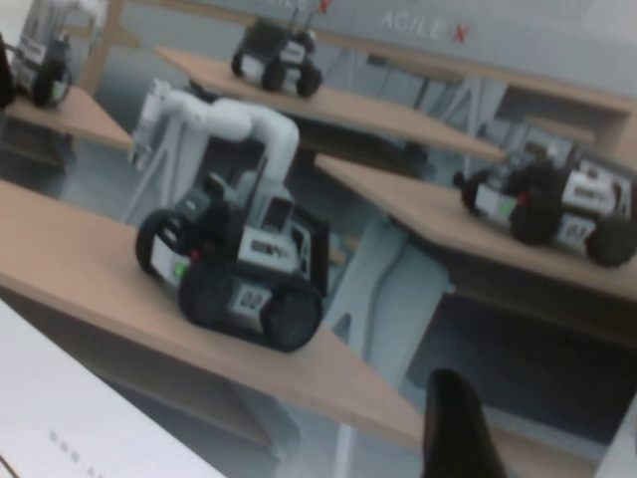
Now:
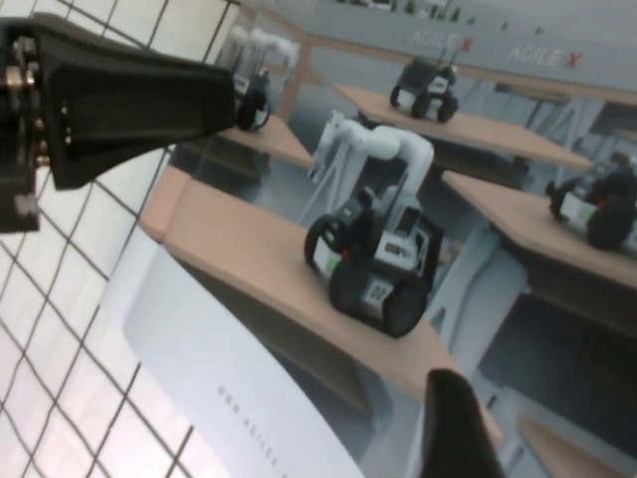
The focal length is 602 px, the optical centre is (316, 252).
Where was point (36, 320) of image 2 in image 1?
out of view
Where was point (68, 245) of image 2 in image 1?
out of view
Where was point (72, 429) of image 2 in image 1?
out of view
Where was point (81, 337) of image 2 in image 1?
out of view
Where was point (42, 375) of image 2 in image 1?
out of view
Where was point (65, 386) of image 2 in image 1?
out of view
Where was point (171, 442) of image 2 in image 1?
out of view
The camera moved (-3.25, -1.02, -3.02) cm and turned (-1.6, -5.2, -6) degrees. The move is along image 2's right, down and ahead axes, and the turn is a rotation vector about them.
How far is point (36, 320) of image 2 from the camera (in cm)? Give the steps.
Match in image 1: out of view, so can't triangulate
Estimated depth ≈ 37.1 cm
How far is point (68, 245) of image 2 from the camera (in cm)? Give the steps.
Match in image 1: out of view, so can't triangulate
Estimated depth ≈ 35.8 cm
